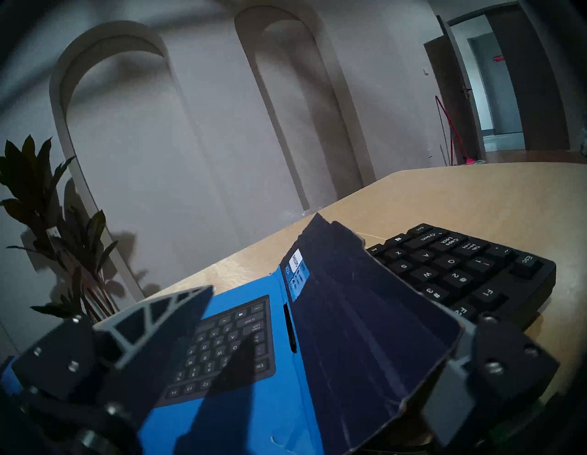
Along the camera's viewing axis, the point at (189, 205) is 5 ft out.
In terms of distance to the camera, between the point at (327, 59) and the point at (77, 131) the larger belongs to the point at (327, 59).
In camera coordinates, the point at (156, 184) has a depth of 5 ft.
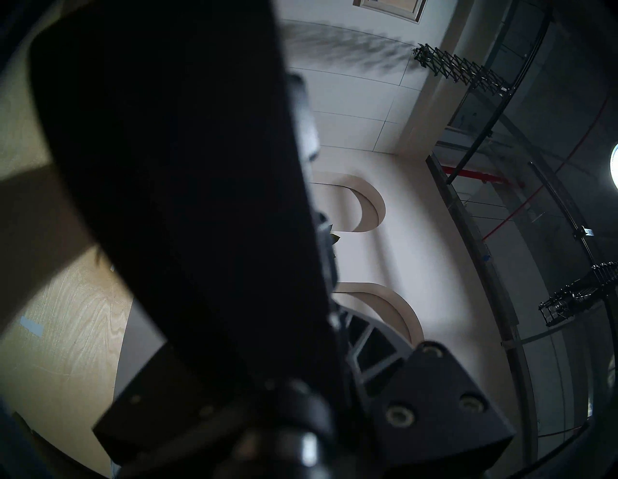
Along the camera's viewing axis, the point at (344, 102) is 7 ft out.
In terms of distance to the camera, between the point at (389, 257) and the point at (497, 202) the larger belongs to the point at (497, 202).
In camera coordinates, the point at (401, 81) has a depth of 7 ft.
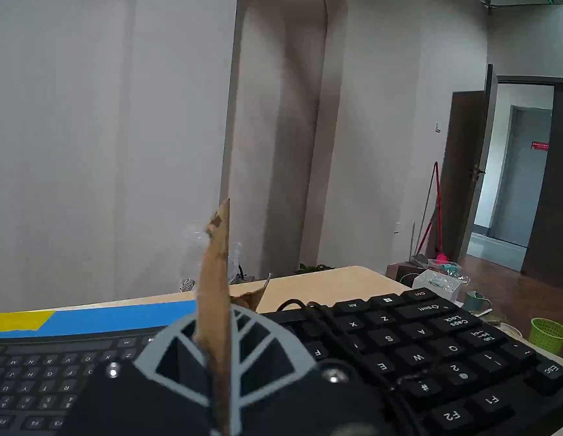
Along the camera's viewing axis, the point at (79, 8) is 4 ft out.
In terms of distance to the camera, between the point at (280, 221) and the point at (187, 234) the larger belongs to the point at (280, 221).
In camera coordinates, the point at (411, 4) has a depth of 7 ft.
